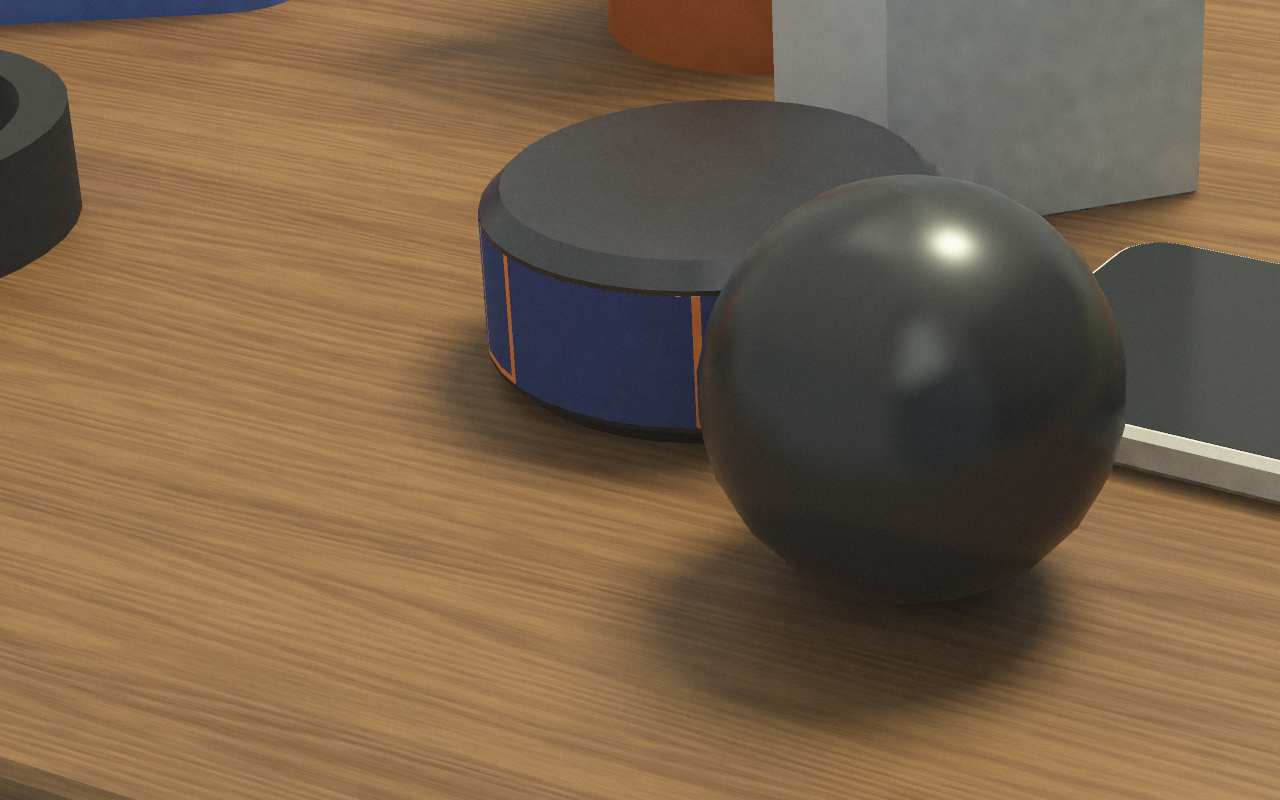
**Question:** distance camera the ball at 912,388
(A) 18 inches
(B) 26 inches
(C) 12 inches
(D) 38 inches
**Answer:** (A) 18 inches

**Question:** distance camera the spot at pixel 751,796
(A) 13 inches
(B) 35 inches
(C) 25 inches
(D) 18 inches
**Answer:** (D) 18 inches

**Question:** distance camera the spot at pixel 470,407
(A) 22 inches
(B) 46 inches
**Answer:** (A) 22 inches

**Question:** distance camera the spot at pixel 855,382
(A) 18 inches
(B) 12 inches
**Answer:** (A) 18 inches

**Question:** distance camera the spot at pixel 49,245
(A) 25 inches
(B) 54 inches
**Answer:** (A) 25 inches

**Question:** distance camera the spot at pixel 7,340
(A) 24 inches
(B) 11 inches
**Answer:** (A) 24 inches

